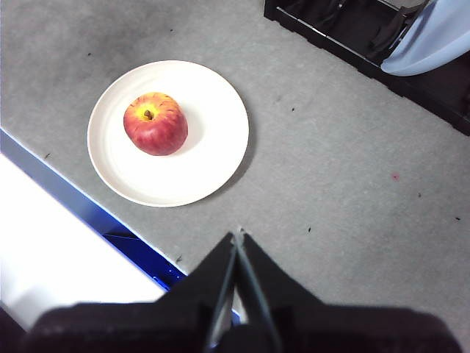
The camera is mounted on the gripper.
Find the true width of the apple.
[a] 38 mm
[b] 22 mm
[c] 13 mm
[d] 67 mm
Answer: d
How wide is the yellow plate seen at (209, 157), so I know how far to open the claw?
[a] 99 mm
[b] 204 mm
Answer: b
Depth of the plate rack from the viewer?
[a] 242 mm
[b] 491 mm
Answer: b
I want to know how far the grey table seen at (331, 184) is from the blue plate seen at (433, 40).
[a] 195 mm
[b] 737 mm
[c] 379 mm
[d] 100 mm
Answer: a
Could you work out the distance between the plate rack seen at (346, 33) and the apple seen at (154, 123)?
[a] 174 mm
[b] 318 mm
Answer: b
